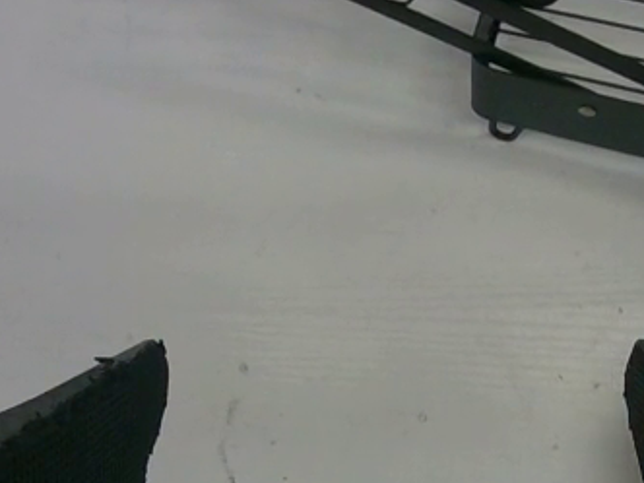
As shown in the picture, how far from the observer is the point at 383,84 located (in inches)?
16.44

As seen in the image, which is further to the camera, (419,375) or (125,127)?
(125,127)

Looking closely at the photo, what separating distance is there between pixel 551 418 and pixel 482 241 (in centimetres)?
9.5

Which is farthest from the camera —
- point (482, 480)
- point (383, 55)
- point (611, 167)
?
point (383, 55)

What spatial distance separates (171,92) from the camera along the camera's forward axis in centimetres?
43.8

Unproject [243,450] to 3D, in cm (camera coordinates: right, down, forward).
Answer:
(-3.7, 10.2, 37.1)

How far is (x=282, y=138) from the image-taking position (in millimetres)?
418

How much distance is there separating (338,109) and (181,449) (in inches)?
7.62

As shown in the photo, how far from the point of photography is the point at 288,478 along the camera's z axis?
364 millimetres

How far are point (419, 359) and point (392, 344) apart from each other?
16 millimetres

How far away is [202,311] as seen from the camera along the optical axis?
15.61 inches

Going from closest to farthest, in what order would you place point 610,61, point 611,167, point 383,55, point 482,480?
point 610,61 < point 482,480 < point 611,167 < point 383,55

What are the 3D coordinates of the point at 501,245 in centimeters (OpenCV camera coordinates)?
(9.2, 0.2, 38.0)

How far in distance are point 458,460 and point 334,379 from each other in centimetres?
7.2

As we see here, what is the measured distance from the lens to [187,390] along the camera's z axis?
38.5 centimetres

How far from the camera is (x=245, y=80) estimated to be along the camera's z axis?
0.432 metres

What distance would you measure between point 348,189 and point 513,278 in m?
0.098

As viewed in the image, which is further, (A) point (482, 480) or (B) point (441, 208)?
(B) point (441, 208)

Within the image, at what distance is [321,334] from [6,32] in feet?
0.851

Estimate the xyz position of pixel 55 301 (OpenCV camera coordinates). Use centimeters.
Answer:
(-13.6, 3.2, 41.2)

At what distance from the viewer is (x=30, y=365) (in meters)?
0.404

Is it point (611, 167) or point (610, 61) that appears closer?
point (610, 61)

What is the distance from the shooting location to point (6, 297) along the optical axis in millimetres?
418
